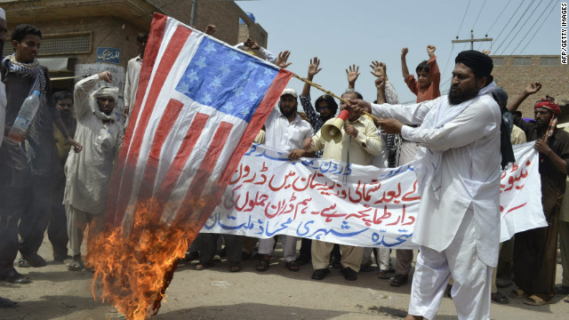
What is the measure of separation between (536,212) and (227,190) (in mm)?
3607

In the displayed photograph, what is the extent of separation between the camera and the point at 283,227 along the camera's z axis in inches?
199

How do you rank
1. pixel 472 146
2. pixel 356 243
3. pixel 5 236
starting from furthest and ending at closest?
1. pixel 356 243
2. pixel 5 236
3. pixel 472 146

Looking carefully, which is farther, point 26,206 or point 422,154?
point 26,206

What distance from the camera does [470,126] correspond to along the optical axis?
309cm

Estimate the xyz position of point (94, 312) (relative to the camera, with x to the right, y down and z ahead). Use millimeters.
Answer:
(-1545, 1241, 3385)

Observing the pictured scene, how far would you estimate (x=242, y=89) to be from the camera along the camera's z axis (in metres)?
3.28

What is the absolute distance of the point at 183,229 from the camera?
2982 millimetres

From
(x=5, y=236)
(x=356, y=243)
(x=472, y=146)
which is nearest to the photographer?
(x=472, y=146)

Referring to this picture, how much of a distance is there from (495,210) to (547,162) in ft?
7.77

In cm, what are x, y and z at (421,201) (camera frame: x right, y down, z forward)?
(113, 34, 342)

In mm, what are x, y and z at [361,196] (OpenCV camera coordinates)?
(946, 454, 5113)

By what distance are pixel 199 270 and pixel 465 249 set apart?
3223 millimetres

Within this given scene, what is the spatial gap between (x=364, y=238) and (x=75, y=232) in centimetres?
347

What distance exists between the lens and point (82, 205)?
4.92 meters

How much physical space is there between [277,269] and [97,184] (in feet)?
8.05

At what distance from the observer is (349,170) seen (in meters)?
5.20

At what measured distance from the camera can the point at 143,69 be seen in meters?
3.07

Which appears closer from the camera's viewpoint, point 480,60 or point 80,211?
point 480,60

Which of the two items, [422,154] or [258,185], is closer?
[422,154]

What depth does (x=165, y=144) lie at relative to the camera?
3.01 metres

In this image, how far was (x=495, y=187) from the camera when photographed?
3170 mm

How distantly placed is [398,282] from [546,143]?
234 cm
